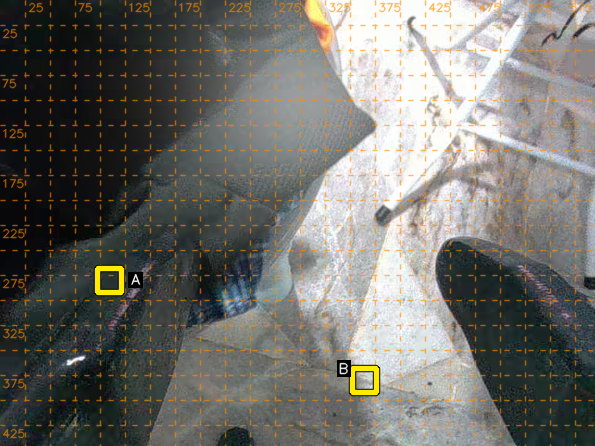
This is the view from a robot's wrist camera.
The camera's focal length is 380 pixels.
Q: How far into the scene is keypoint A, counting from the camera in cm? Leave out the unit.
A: 6.9
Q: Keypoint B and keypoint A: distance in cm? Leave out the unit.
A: 72.7
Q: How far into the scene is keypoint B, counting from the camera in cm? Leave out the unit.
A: 71.9
